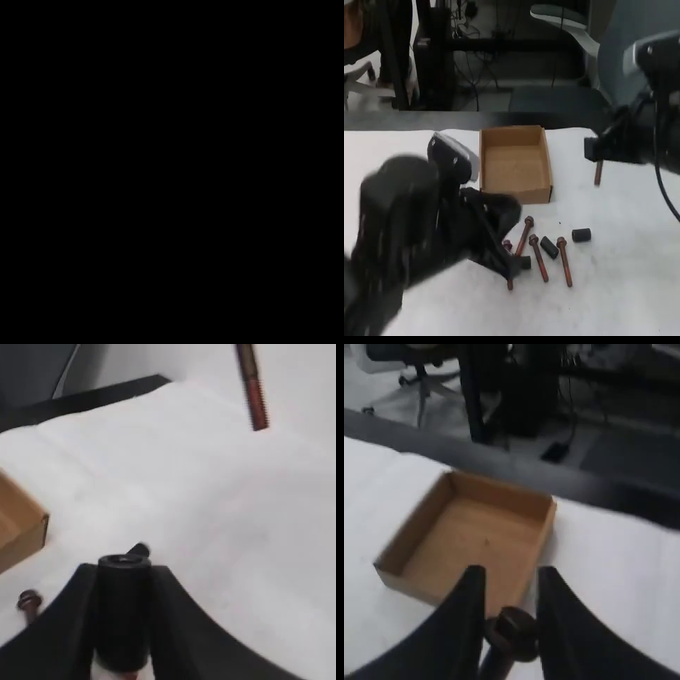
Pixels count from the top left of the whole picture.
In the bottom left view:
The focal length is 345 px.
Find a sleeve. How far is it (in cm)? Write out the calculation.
Pixel: (122, 613)
Opposite edges: (97, 608), (150, 608)
Apparent span = 150 - 97 = 53 px
Actual span ≈ 1.6 cm
Distance from the camera = focal length · actual span / apparent span = 345 · 1.6 / 53 = 10.4 cm
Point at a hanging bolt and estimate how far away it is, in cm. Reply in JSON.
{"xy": [252, 393], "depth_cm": 18.2}
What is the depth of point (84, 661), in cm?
8.9
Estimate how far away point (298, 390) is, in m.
0.600
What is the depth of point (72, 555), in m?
0.338
